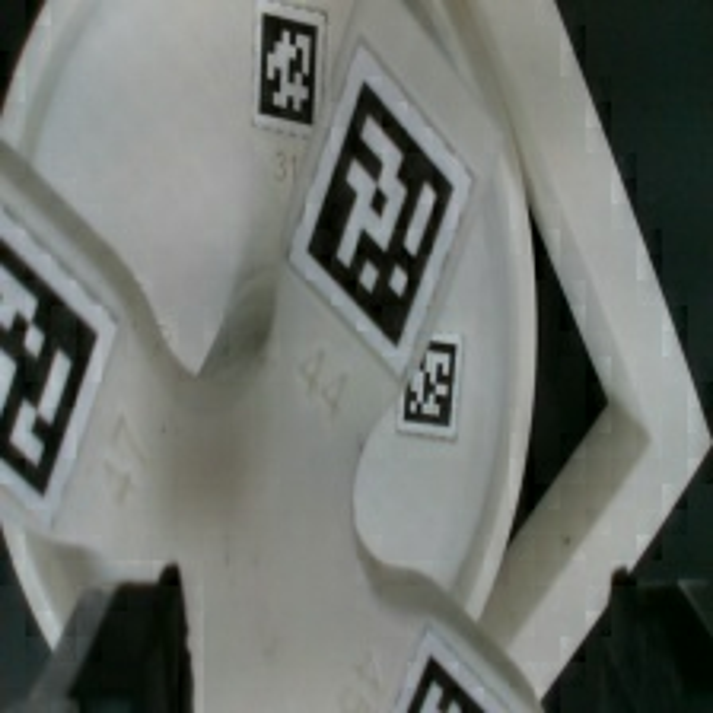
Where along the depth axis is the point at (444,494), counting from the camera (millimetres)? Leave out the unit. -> 218
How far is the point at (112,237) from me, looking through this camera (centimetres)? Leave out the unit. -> 18.7
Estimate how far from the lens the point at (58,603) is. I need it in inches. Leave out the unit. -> 7.3
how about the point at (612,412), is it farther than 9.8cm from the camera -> Yes.
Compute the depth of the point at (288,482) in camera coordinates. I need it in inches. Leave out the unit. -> 3.7
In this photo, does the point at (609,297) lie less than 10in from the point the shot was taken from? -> Yes.
